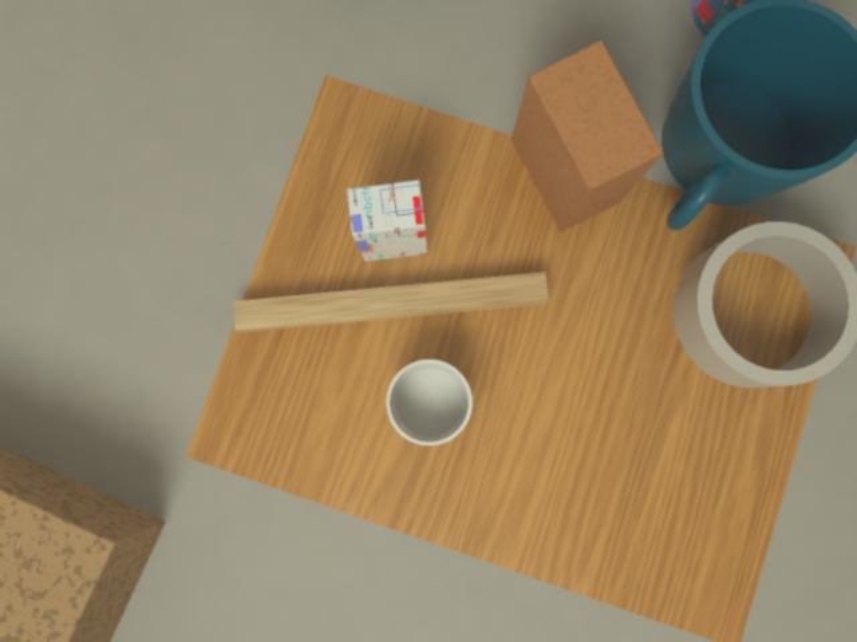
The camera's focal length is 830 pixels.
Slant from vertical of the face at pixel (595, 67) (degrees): 90
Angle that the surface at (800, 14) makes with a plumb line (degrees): 4
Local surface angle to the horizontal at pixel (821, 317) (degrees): 90
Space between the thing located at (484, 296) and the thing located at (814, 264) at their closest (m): 0.079
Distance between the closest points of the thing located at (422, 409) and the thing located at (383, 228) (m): 0.068
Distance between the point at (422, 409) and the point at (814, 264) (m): 0.245
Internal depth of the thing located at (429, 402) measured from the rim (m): 0.035
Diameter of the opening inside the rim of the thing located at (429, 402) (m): 0.044
